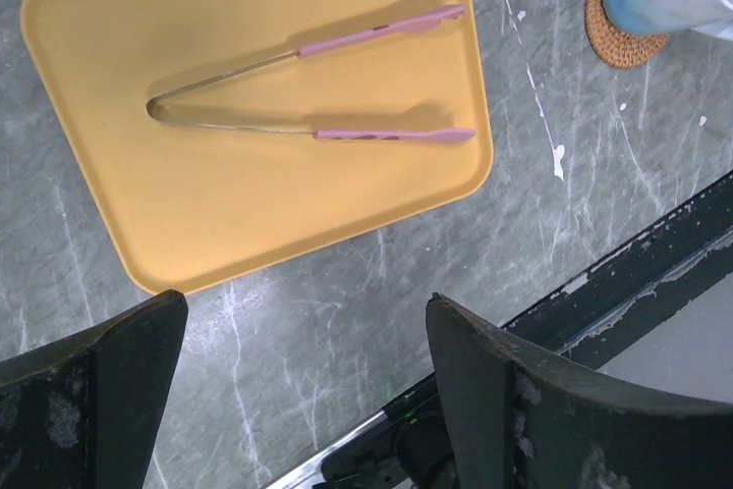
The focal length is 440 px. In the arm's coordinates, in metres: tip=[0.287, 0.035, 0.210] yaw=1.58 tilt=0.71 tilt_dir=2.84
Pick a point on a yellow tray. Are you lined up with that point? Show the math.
Yellow tray: pixel (222, 201)
Going straight down, the gripper lands at: (248, 213)
Offset right in the image ~ -0.020 m
Offset up in the image ~ 0.010 m
Image right, in the arm's axes = (cos(yaw), sin(yaw)) = (cos(1.58), sin(1.58)) = (-0.009, 1.000)
Image up, in the arm's axes = (-sin(yaw), cos(yaw)) = (-1.000, -0.009)
Move = offset right * image right + offset up * image up = -0.020 * (-0.009, 1.000) + 0.010 * (-1.000, -0.009) = (-0.010, -0.020) m
New position = tip + move = (0.287, 0.035) + (-0.010, -0.020) = (0.277, 0.015) m
Distance to move = sqrt((-0.010)**2 + (-0.020)**2) = 0.022 m
Lined up (within 0.02 m)? 0.022 >= 0.02, so no
